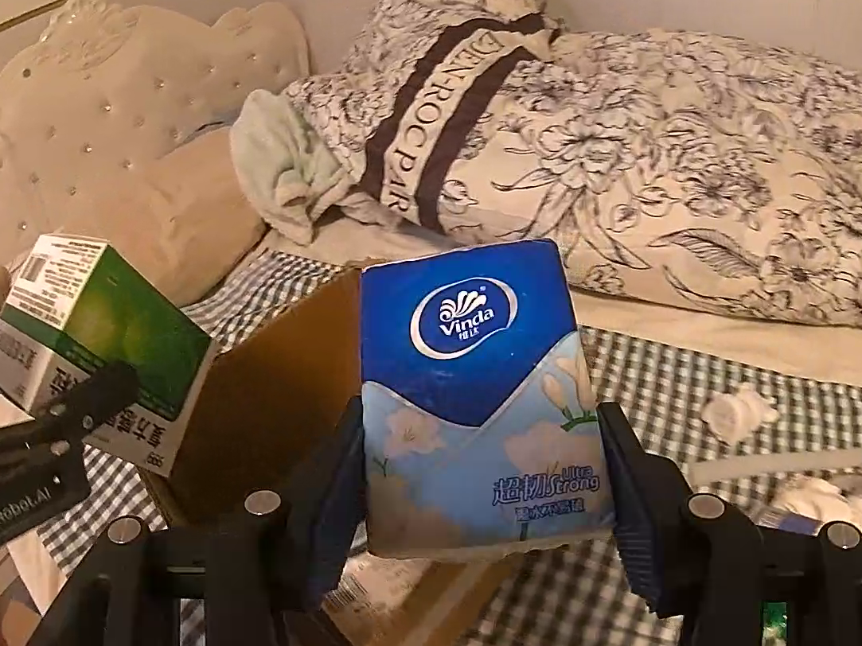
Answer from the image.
- The tissue pack seen at (478,400) width?
- 0.050 meters
- The cardboard box seen at (80,310) or the tissue pack seen at (478,400): which one is farther away from the camera?
- The cardboard box
- Judging from the image, how far is the cardboard box seen at (80,310) from the tissue pack seen at (478,400)?
- 0.158 meters
